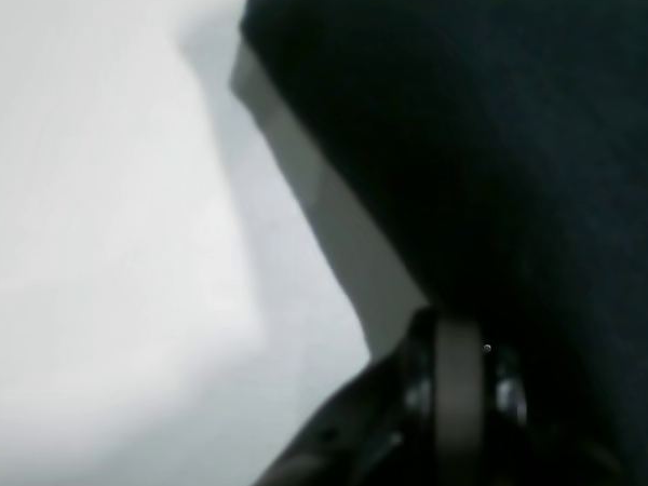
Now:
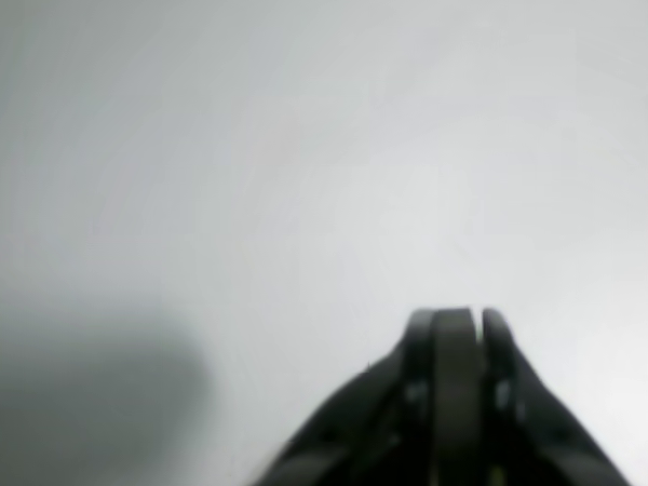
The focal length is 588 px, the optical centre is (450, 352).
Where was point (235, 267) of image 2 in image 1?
out of view
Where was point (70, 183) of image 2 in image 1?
out of view
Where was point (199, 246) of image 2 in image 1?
out of view
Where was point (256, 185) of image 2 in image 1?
out of view
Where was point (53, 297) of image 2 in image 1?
out of view
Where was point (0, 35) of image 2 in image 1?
out of view
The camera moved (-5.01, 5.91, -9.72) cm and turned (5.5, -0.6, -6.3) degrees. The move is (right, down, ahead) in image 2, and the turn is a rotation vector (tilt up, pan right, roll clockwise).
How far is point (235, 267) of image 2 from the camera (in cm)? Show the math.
In image 1: out of view, so can't triangulate
Depth ≈ 17.1 cm
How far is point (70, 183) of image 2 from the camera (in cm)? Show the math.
In image 1: out of view, so can't triangulate
Depth ≈ 16.3 cm
